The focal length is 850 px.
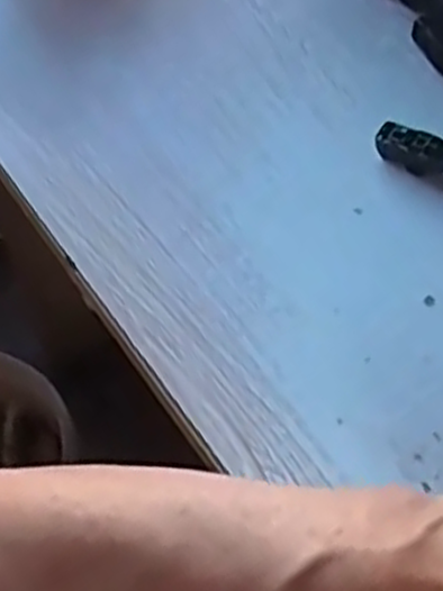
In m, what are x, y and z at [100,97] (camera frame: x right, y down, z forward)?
(-0.075, -0.122, 0.519)

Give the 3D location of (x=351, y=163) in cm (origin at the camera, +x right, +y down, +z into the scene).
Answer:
(7.6, -7.7, 48.8)

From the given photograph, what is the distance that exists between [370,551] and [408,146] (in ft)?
0.772

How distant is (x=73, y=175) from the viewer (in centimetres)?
48.4

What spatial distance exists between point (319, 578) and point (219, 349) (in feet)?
0.457

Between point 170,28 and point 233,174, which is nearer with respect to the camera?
point 233,174

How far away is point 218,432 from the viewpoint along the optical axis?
0.416 metres

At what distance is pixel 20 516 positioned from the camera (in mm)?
329

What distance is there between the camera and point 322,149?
1.622ft

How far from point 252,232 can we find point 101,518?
0.635ft

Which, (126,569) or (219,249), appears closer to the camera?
(126,569)

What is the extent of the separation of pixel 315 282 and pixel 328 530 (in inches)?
5.98

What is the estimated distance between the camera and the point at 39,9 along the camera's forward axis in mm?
555

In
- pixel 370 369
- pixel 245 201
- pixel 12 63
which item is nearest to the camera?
pixel 370 369

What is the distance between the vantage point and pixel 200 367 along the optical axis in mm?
430

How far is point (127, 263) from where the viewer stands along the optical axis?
1.509ft

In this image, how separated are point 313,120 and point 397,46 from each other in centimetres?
8.5

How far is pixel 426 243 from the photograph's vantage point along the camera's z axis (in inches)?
18.17

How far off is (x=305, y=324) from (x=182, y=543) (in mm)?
145

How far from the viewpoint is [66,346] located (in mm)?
1337

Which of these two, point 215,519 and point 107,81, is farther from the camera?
point 107,81

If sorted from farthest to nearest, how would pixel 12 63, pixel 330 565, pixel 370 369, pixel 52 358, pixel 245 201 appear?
pixel 52 358, pixel 12 63, pixel 245 201, pixel 370 369, pixel 330 565

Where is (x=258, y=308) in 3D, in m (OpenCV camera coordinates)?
(0.019, 0.006, 0.445)
